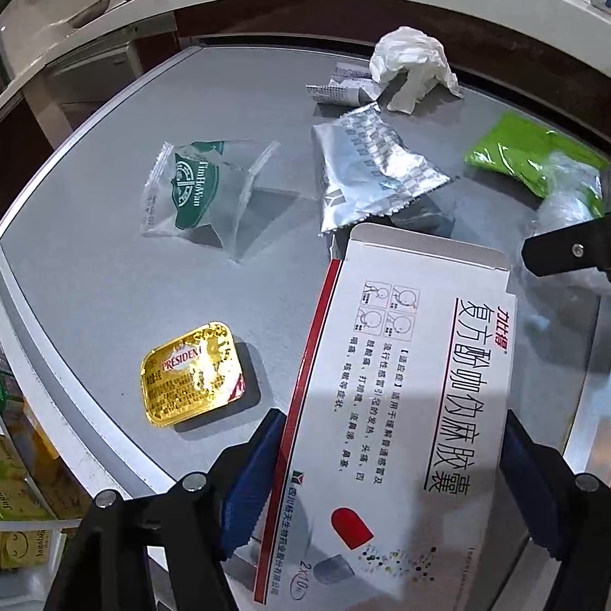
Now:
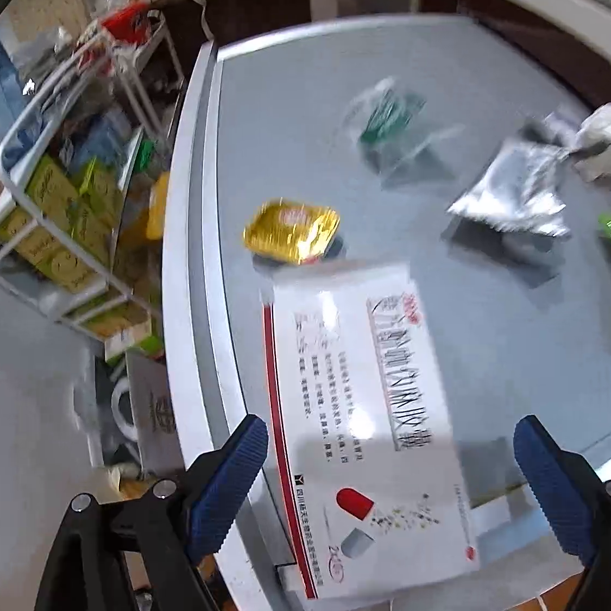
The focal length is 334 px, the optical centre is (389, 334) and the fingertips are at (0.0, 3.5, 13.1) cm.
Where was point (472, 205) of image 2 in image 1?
[341, 210]
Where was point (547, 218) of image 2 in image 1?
[419, 173]
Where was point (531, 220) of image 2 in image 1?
[406, 186]
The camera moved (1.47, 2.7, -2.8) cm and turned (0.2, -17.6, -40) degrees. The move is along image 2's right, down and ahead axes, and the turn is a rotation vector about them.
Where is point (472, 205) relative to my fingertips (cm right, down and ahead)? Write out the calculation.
Match in image 1: (341, 210)
Lens distortion: small
Without the rotation = (341, 210) rotated by (-0.2, 17.6, 40) degrees = (531, 240)
Disparity in x = 531 − 472 = 59 px
Pixels from centre = 531 − 389 = 142 px
Depth = (focal length × move right − pixels from centre × move ahead) ÷ disparity = (334 × 1.47 − 142 × (-2.8)) ÷ 59 = (490.98 − (-397.6)) ÷ 59 = 888.58 ÷ 59 = 15.1 cm
Right of the camera ≈ 4.1 cm
Down from the camera ≈ -6.3 cm
From the fingertips = (right, down, depth) − fingertips = (4.1, -6.3, 15.1) − (0.0, 3.5, 13.1) = (4.1, -9.8, 2.0) cm
Between the fingers? no
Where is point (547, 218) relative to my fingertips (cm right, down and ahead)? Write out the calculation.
Match in image 1: (419, 173)
Lens distortion: too large to triangulate
Depth ≈ 15.1 cm
Right of the camera ≈ 8.2 cm
Down from the camera ≈ -6.0 cm
From the fingertips = (right, down, depth) − fingertips = (8.2, -6.0, 15.1) − (0.0, 3.5, 13.1) = (8.2, -9.5, 2.0) cm
Between the fingers? no
